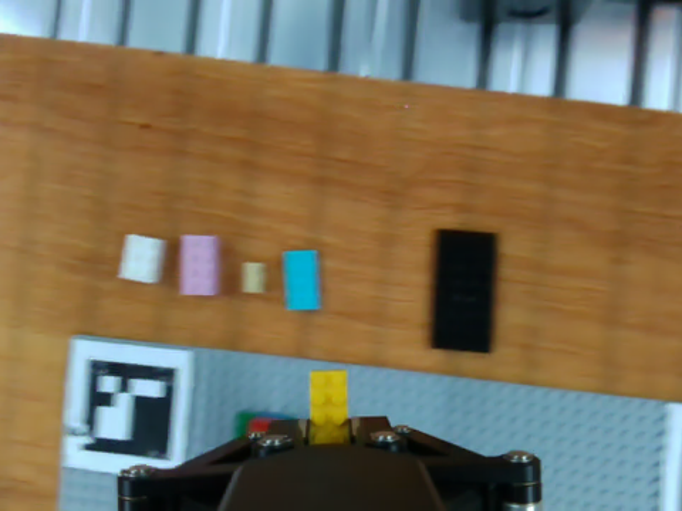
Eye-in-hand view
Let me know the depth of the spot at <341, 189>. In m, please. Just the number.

0.350

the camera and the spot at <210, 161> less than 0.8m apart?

yes

